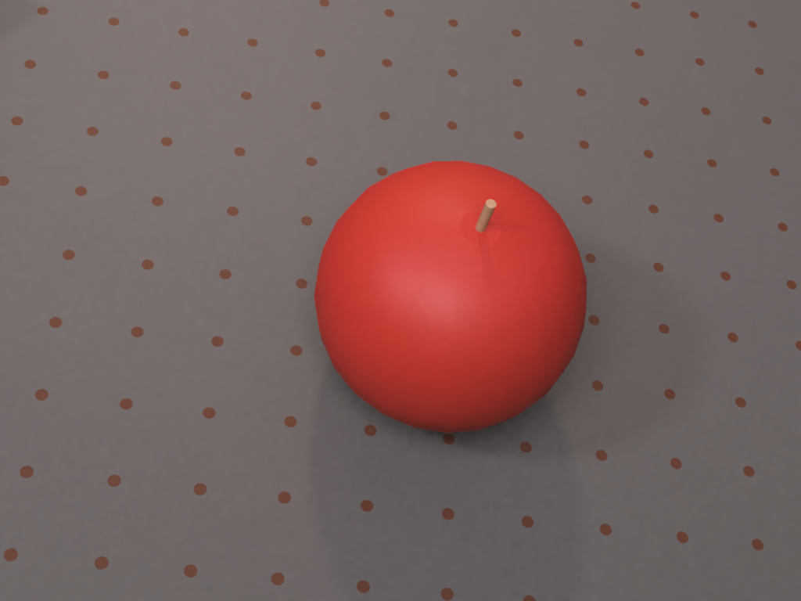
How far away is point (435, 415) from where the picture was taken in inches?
12.34

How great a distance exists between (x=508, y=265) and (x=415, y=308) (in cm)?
2.4

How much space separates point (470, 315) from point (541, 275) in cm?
2.1

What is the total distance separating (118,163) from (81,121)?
18mm

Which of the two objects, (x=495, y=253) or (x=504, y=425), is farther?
(x=504, y=425)

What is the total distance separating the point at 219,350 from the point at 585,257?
0.377ft

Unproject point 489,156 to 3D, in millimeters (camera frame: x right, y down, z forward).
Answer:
(28, -45, 399)

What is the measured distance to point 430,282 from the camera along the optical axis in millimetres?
299

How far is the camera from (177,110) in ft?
1.264

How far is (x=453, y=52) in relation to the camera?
418mm

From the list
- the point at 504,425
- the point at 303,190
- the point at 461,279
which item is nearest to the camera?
the point at 461,279

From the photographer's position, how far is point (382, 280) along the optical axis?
30.2cm

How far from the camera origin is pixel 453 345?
0.299 meters

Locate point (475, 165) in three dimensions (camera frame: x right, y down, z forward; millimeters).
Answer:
(19, -34, 325)

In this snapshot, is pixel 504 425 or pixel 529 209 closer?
pixel 529 209

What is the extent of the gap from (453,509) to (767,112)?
0.186 m

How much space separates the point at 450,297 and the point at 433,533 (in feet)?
0.230

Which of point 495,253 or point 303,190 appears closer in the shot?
point 495,253

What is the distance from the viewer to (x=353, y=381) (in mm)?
318

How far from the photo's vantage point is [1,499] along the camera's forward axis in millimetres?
315

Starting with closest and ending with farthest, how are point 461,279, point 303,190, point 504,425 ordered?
point 461,279
point 504,425
point 303,190

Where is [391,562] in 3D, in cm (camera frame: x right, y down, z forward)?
(-0.2, 6.6, 32.6)

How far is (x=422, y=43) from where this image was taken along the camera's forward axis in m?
0.417
